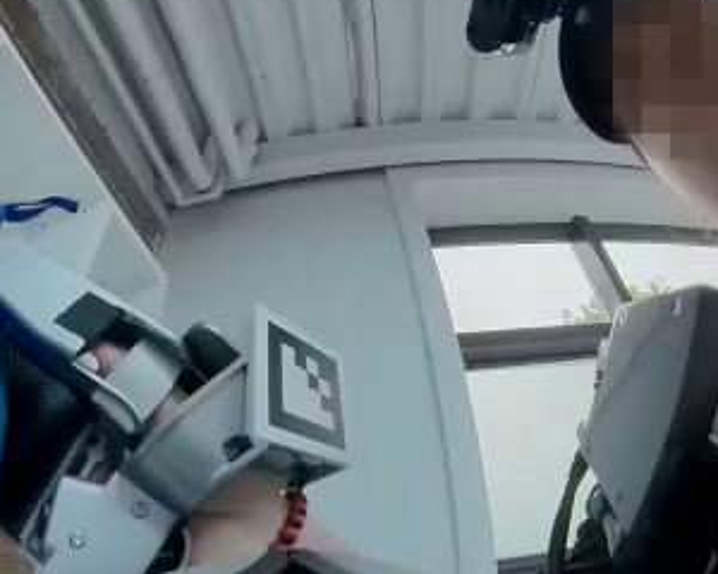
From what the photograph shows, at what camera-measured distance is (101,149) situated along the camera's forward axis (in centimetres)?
113.5

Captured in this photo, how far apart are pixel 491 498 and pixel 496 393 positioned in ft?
1.310

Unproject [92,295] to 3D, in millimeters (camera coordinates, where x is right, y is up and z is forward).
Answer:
(-99, 2, 115)

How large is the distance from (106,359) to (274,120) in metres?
1.790

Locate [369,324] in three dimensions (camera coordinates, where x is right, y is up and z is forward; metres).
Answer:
(0.037, -0.119, 1.196)

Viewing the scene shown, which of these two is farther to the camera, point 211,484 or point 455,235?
point 455,235

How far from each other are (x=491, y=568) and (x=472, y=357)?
0.798m

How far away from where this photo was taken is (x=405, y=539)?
0.777 meters

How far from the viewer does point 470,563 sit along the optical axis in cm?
73.8

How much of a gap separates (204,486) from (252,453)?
0.020 m

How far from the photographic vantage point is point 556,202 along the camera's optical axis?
1.843 metres

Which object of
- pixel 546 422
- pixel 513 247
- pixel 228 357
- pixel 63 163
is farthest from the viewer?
pixel 513 247

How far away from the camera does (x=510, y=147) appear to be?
1.693 metres

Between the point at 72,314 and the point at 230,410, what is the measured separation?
68 millimetres

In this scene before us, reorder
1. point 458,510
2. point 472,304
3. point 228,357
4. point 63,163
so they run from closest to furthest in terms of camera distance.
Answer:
point 228,357 < point 63,163 < point 458,510 < point 472,304

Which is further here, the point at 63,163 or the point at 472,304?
the point at 472,304

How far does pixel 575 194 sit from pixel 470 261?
2.166 ft

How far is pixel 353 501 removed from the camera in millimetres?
836

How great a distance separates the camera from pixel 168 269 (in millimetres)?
1411

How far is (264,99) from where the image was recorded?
158.5 centimetres

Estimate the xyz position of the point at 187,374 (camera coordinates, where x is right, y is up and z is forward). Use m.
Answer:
(-0.067, -0.033, 0.129)

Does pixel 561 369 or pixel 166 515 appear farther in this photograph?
pixel 561 369

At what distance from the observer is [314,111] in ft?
5.504
